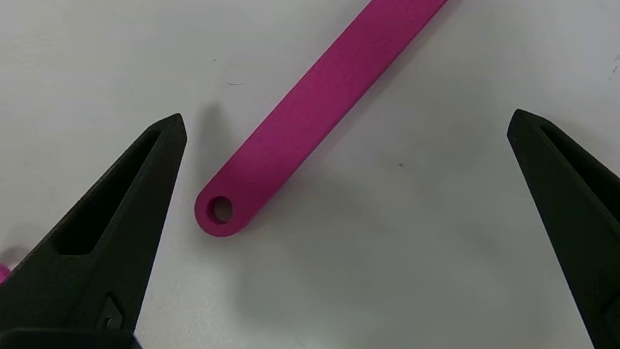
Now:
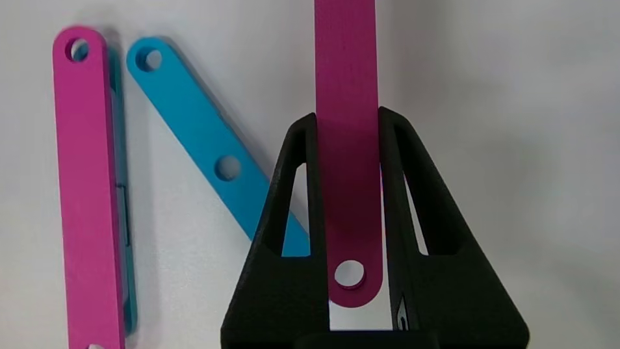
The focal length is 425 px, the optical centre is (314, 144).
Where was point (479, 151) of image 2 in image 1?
out of view
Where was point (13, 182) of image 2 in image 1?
out of view
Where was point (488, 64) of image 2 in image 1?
out of view
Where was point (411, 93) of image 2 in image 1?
out of view
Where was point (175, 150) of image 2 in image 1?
out of view
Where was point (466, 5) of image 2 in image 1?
out of view
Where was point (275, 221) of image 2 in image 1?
on the gripper
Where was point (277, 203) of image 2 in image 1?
on the gripper
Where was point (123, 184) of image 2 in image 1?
out of view
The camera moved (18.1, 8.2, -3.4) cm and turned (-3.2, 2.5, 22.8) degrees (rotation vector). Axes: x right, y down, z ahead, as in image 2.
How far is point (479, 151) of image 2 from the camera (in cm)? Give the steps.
Same point in image 1: out of view, so can't triangulate
Depth by eye ≈ 15.4 cm
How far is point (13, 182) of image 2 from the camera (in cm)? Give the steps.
Same point in image 1: out of view, so can't triangulate
Depth by eye ≈ 16.8 cm
